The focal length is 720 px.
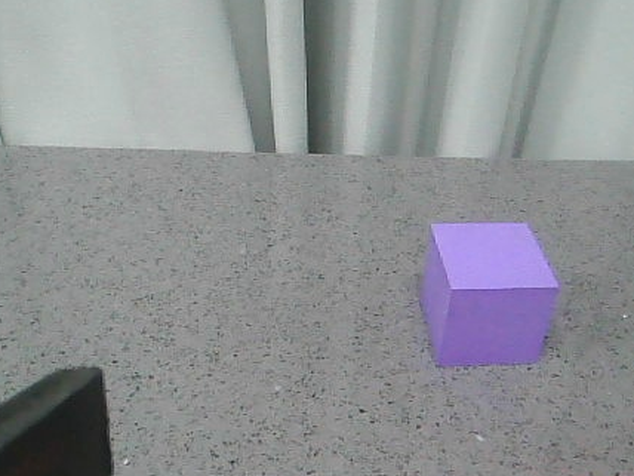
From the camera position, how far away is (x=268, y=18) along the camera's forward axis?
0.553 m

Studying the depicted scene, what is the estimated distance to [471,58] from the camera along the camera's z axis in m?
0.575

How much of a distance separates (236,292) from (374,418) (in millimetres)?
129

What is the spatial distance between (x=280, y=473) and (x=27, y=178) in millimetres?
323

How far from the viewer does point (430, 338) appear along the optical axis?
0.429 meters

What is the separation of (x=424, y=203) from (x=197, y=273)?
18.2 cm

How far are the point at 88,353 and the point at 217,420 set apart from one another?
0.294 feet

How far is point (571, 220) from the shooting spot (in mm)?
541

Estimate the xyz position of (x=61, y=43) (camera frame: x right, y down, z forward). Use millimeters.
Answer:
(-188, -144, 560)

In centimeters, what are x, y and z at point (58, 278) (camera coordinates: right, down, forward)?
(-16.2, 2.5, 47.3)

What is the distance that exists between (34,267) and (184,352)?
4.98 inches

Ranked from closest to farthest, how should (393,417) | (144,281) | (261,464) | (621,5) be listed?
(261,464), (393,417), (144,281), (621,5)

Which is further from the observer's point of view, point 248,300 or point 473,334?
point 248,300

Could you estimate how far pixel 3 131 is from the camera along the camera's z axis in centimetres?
60.2

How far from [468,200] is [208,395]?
265mm

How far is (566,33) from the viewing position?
58.5 centimetres

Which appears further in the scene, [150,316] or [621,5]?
[621,5]

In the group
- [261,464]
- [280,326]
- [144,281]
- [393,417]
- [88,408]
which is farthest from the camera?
[144,281]

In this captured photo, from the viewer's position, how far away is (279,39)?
1.834ft

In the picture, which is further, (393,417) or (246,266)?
(246,266)

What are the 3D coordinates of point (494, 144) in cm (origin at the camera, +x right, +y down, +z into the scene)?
(15.3, -8.1, 61.8)

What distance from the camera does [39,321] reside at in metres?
0.441

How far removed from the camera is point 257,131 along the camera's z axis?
62.0 cm
